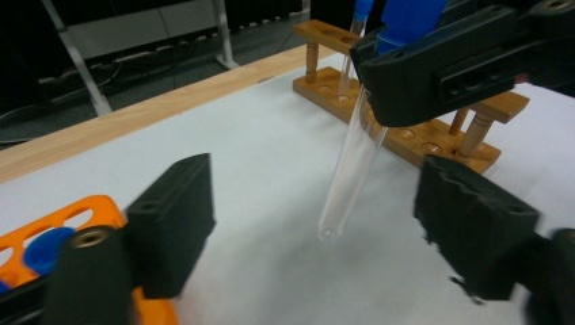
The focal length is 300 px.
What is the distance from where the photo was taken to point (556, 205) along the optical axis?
0.830ft

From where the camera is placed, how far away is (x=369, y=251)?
22.5 cm

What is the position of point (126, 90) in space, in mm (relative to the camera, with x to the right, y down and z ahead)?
(-900, -409, 1637)

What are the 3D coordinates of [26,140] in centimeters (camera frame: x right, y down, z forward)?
(-120.4, -10.6, 134.6)

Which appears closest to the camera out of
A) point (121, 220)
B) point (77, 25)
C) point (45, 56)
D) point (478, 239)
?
point (478, 239)

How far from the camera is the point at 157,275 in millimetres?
69

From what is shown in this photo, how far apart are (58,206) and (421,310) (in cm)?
30.5

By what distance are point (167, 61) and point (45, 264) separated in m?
2.03

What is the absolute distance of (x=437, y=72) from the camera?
0.08 m

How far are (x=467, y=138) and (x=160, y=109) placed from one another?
1.216 ft

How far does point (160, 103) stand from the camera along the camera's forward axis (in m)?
0.42

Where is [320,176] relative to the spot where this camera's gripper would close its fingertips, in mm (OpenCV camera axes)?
(22, 6, 169)

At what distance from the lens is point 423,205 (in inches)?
3.57

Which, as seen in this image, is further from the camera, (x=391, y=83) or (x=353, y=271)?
(x=353, y=271)

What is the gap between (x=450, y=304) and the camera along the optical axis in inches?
7.68

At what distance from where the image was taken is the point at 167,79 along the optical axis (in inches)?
67.73

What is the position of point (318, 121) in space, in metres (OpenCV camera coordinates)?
(0.036, -0.049, 0.348)

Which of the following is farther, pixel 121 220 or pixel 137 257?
pixel 121 220

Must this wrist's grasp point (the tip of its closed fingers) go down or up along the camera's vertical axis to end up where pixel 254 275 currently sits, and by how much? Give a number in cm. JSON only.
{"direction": "down", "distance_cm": 7.4}

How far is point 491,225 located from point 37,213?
12.85 inches

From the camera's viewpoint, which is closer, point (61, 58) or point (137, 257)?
point (137, 257)

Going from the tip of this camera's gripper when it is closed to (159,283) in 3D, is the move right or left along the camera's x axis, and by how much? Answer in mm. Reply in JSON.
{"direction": "left", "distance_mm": 40}

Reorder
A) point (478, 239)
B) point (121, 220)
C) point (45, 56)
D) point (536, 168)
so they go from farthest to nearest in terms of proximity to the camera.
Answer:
point (45, 56), point (536, 168), point (121, 220), point (478, 239)

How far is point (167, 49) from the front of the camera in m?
2.01

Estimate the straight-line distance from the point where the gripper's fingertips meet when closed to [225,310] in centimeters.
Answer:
13.1

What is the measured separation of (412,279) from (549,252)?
16.8 cm
